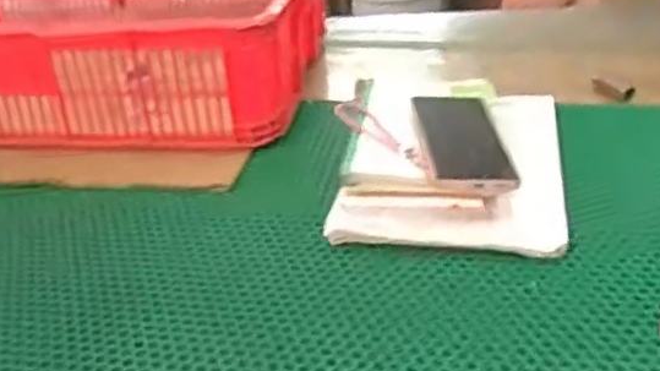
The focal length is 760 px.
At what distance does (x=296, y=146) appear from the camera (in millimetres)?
842

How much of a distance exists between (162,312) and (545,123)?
0.462 m

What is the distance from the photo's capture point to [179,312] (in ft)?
2.016

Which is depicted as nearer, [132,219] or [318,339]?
[318,339]

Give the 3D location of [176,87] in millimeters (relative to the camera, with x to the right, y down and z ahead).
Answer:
(-166, -104, 824)

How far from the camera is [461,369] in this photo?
0.535 meters

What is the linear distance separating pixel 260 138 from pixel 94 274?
250mm

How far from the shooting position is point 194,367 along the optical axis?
0.556 meters

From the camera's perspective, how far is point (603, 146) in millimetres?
856

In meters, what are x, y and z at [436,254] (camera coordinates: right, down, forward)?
(0.092, 0.060, 0.656)

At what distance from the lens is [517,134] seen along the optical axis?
2.689ft

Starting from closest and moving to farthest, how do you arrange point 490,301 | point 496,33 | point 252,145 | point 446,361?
point 446,361 → point 490,301 → point 252,145 → point 496,33

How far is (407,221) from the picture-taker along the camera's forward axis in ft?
2.282

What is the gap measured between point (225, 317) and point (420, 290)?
0.525 ft

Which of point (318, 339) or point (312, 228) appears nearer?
point (318, 339)

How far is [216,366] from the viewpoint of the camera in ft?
1.819

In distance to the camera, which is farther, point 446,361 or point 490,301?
point 490,301

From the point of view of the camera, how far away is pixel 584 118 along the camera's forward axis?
90.1 centimetres

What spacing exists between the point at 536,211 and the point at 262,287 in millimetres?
257

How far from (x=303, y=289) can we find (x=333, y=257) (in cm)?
5.0

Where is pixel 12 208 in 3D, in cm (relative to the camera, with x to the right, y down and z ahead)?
(-32.9, 2.5, 77.6)

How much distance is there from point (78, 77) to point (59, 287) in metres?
0.267

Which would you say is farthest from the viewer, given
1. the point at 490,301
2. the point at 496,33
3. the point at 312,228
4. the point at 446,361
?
the point at 496,33
